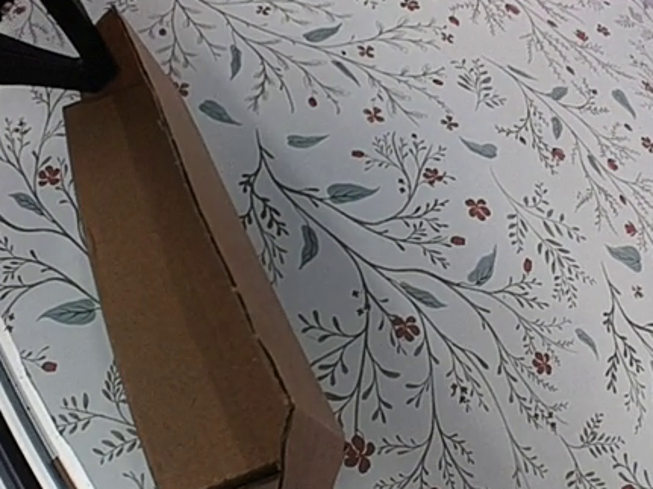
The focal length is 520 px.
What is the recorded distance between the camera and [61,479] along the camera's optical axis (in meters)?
0.222

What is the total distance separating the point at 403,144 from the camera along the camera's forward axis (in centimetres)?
33.6

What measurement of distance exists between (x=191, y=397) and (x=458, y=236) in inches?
8.69

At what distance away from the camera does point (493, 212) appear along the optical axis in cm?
32.4

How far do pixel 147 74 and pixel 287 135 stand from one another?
13.7 centimetres

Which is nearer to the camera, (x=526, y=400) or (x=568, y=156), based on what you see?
(x=526, y=400)

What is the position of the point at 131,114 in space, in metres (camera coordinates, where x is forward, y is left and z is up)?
(0.194, 0.078, 0.053)

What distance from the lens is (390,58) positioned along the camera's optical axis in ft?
1.214

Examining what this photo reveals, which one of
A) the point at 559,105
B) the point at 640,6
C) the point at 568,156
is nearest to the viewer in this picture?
the point at 568,156

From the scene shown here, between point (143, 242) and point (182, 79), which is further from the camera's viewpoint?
point (182, 79)

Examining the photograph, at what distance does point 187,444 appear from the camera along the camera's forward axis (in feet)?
0.406

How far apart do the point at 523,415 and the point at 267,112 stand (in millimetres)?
245

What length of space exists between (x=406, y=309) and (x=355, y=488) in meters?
0.102

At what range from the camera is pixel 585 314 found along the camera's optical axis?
0.304m

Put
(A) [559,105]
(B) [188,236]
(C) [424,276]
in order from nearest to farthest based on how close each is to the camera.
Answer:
(B) [188,236]
(C) [424,276]
(A) [559,105]

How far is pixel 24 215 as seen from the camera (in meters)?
0.276

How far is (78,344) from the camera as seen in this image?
25.0cm

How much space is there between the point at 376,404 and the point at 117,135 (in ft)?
0.599

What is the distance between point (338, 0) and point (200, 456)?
37.4 cm

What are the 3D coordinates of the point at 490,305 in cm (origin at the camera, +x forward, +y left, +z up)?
(29.6, -9.8, -3.5)

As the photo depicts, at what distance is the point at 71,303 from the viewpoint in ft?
0.847

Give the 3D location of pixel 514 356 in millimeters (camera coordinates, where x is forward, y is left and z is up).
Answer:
(285, -111, -64)

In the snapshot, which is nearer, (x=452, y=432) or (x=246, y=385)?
(x=246, y=385)
